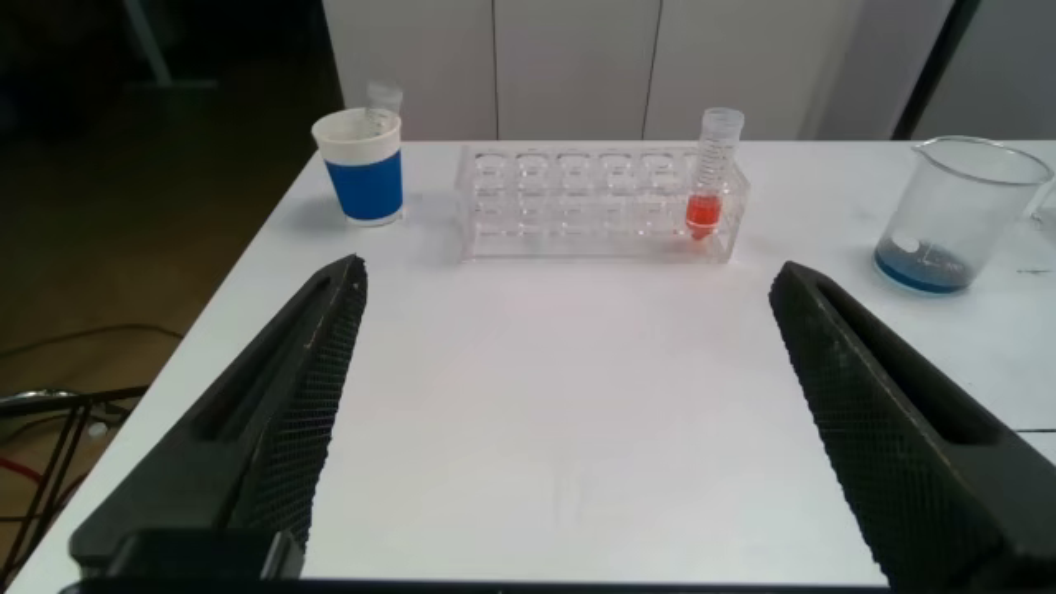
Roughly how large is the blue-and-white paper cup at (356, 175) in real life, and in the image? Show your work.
Actual size ~ 10.7 cm
Edge pixels: (355, 109), (358, 223)
Size in the image = sqrt((358 - 355)**2 + (223 - 109)**2) = 114 px
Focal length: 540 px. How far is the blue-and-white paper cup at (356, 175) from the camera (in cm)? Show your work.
Distance from the camera = focal length * actual size / size in the image = 540 * 10.7 / 114 = 50.7 cm
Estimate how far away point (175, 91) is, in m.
2.91
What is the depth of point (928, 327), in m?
0.40
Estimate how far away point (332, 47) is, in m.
1.13
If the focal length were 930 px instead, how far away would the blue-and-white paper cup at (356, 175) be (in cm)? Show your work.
Distance from the camera = focal length * actual size / size in the image = 930 * 10.7 / 114 = 87.3 cm
